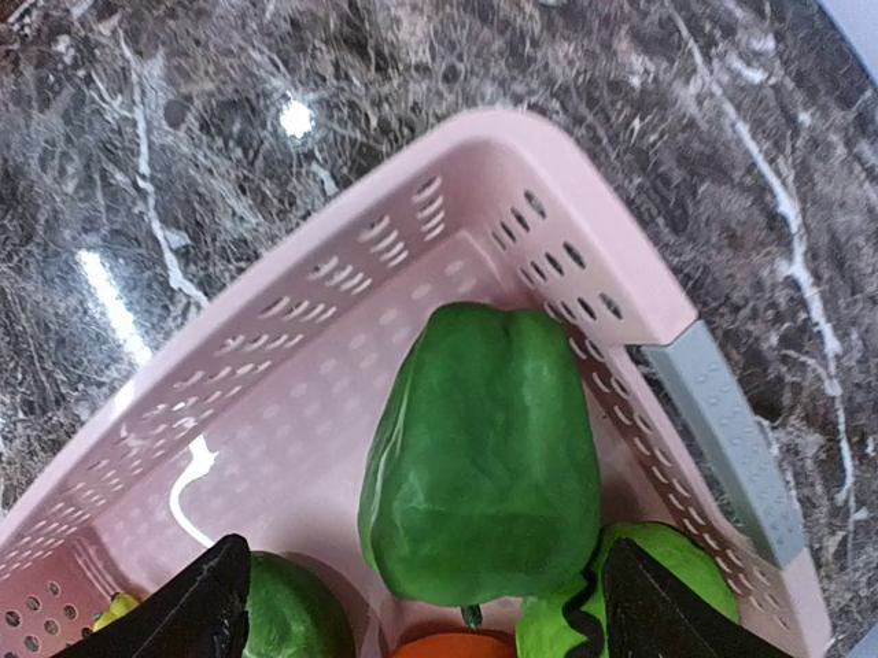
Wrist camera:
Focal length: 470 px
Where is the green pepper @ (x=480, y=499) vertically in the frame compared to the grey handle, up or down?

down

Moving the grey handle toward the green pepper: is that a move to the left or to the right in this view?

left

